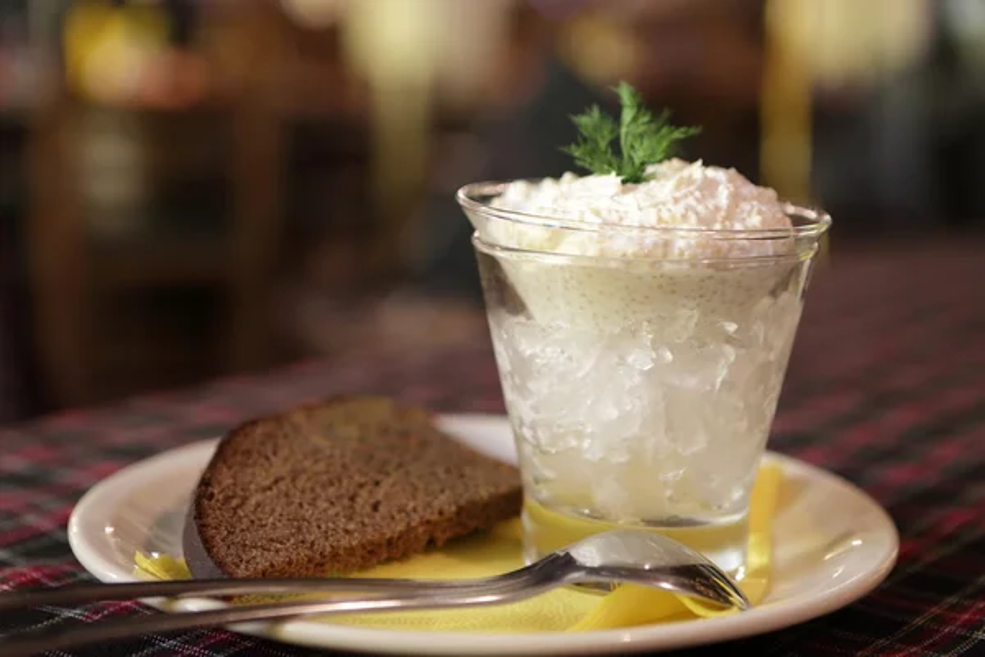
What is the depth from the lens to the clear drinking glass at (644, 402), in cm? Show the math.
Edge pixels: (732, 230), (732, 575)
True size across the line of sight ≈ 7.4 cm
Size in pixels = 575 - 230 = 345 px
Focal length ≈ 2020 px
Distance from the camera = focal length · true size / size in pixels = 2020 · 7.4 / 345 = 43.3 cm
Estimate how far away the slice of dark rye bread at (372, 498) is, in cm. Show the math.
Edge pixels: (181, 548), (515, 465)
True size across the line of sight ≈ 7.8 cm
Size in pixels = √((515 - 181)² + (548 - 465)²) = 344 px
Distance from the camera = focal length · true size / size in pixels = 2020 · 7.8 / 344 = 45.8 cm
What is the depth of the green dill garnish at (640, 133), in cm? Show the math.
Edge pixels: (562, 148), (700, 127)
True size across the line of sight ≈ 3.1 cm
Size in pixels = √((700 - 562)² + (148 - 127)²) = 140 px
Distance from the camera = focal length · true size / size in pixels = 2020 · 3.1 / 140 = 44.7 cm
